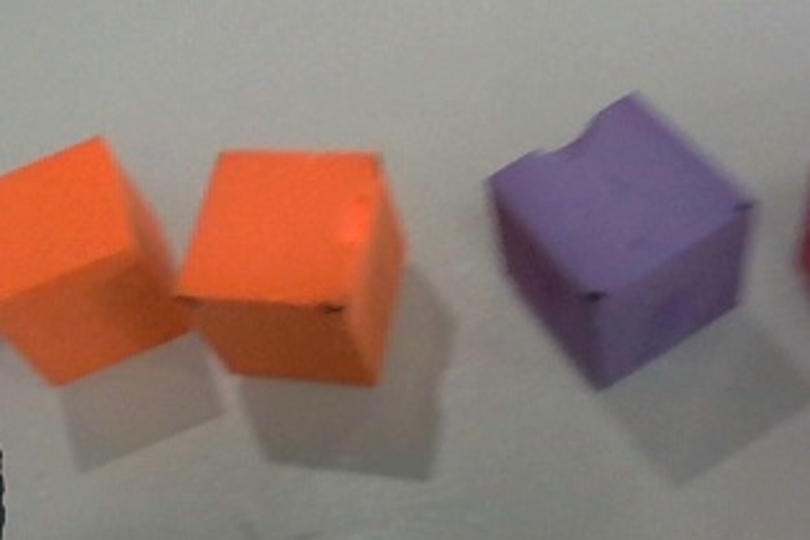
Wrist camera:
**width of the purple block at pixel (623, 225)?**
Probably around 0.077 m.

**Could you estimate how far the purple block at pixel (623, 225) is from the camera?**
0.316 m.

